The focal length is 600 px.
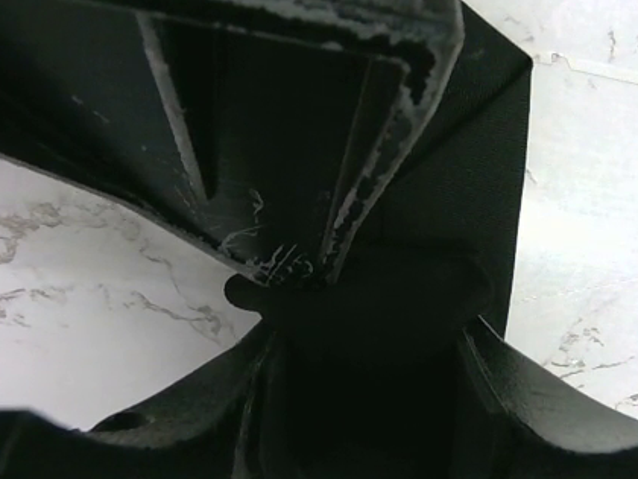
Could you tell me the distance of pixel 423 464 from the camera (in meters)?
0.13

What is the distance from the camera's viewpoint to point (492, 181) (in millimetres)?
142

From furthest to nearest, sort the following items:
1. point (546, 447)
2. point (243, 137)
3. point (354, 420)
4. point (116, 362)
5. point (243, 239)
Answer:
1. point (116, 362)
2. point (354, 420)
3. point (243, 239)
4. point (243, 137)
5. point (546, 447)

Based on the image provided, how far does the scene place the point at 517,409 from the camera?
76mm

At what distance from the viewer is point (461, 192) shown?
143 mm

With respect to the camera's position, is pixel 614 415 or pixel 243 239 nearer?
pixel 614 415

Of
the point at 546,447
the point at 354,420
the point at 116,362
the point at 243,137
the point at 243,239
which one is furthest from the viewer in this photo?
the point at 116,362

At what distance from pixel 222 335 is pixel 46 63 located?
105 millimetres

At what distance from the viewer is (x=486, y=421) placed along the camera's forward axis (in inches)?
3.06

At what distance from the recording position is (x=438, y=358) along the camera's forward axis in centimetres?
12.4

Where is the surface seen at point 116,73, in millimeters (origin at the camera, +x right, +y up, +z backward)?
(-24, 19, -72)

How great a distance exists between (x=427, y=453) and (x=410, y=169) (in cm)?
6.5

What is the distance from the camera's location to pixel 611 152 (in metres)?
0.14

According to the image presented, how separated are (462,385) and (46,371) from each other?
0.12m

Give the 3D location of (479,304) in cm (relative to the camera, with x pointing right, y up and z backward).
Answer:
(3.6, -1.5, -13.0)

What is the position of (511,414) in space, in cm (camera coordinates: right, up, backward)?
(2.4, -2.2, -7.3)

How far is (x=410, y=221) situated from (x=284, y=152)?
0.07 m

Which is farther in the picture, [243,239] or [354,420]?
[354,420]

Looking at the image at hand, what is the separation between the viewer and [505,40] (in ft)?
0.43

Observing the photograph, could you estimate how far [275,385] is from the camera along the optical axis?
100 millimetres

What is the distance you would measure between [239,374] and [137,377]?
3.50 inches

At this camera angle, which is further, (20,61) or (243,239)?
(243,239)

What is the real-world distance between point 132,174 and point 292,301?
0.05m
